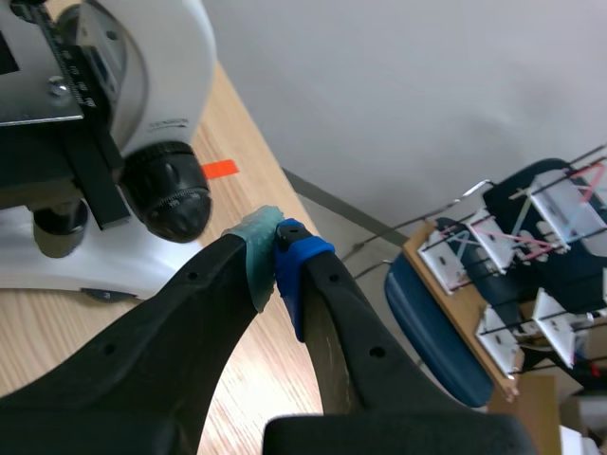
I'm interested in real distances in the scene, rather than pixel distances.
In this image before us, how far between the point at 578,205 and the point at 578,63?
37.0 centimetres

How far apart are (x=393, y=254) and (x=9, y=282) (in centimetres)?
159.7

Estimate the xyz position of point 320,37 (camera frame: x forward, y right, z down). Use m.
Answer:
(0.991, 0.028, -0.506)

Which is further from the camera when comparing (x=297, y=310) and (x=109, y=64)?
(x=109, y=64)

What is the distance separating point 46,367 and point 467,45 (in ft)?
3.52

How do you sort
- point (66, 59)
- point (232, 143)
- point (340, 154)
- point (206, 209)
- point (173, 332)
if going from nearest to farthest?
point (173, 332)
point (66, 59)
point (206, 209)
point (232, 143)
point (340, 154)

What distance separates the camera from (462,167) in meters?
1.30

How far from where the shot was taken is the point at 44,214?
0.20 metres

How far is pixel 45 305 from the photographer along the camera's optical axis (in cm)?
29.6

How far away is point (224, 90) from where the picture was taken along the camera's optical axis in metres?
0.51

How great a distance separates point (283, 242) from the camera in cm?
11.1

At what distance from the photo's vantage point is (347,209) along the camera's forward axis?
1589mm

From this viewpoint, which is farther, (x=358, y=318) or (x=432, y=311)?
(x=432, y=311)

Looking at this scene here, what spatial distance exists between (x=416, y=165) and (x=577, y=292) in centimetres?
62.3

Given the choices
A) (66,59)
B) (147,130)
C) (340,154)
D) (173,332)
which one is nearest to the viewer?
(173,332)

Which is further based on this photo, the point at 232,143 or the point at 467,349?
the point at 467,349

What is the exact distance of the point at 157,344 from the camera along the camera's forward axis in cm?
6.7

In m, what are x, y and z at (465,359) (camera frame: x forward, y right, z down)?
(1.008, 0.426, 0.368)

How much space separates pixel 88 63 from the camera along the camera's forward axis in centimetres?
21.3

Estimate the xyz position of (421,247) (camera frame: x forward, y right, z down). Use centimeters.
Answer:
(107.9, 32.5, 6.5)

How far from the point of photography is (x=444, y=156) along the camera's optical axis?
127.5 centimetres

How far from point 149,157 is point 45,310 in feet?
0.55

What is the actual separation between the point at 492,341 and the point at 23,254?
112.7 centimetres
